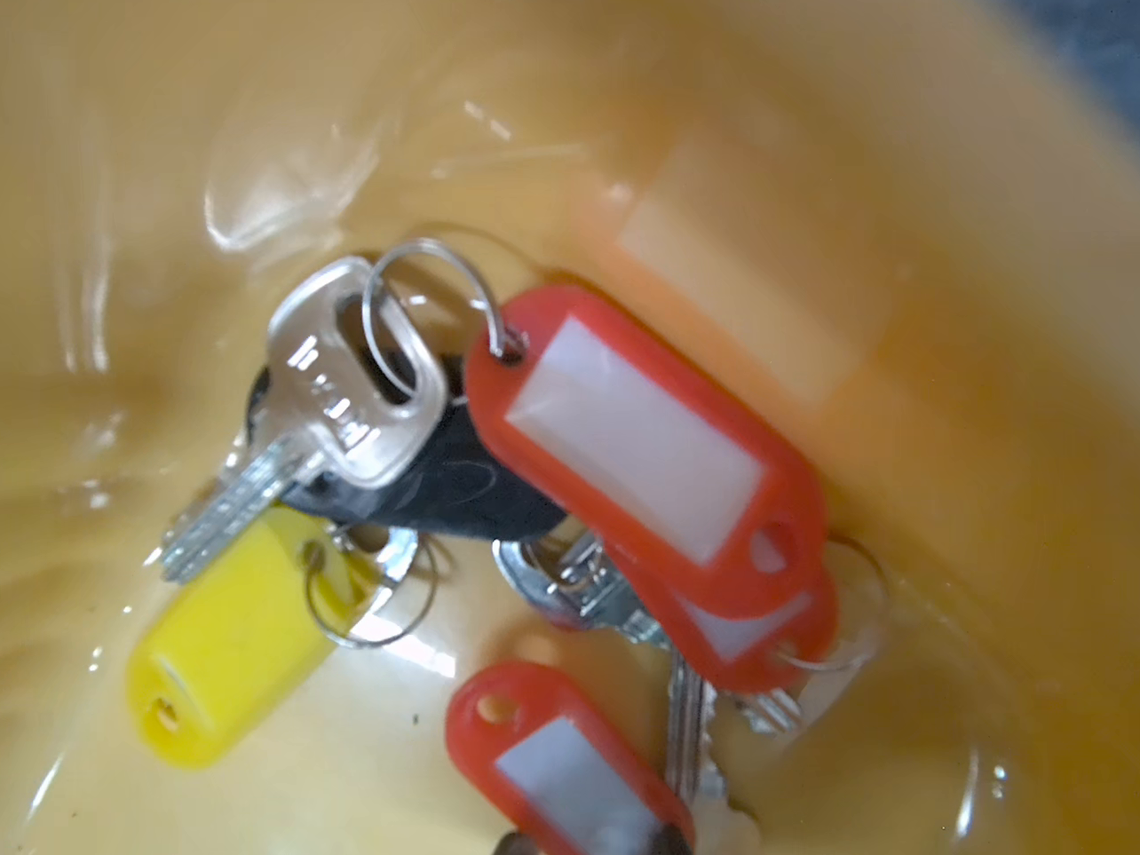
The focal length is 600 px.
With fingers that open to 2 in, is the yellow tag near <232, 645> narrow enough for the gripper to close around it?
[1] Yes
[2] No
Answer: 1
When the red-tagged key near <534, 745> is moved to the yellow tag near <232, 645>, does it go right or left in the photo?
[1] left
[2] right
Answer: 1
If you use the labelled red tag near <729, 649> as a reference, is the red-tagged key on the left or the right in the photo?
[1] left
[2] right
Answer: 1
